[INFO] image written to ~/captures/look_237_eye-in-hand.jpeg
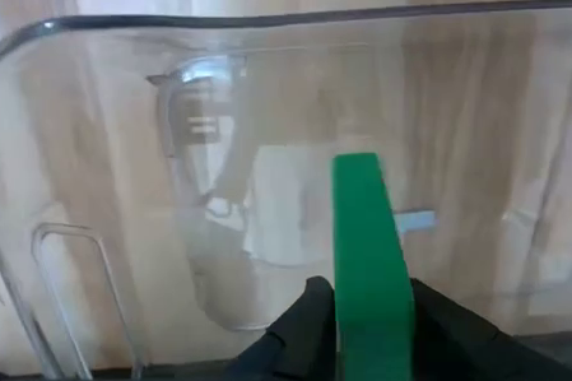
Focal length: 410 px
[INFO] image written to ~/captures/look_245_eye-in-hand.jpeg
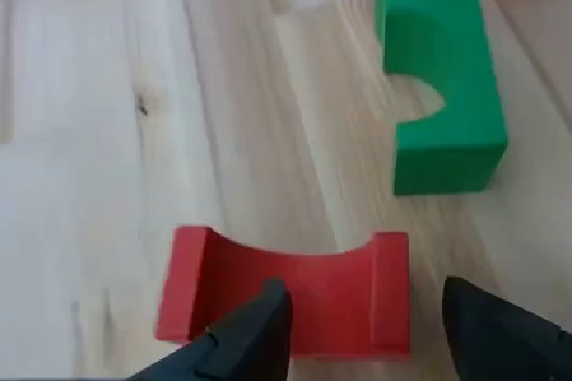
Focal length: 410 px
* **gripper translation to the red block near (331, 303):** left: 0.9cm, down: 0.1cm and forward: 0.0cm
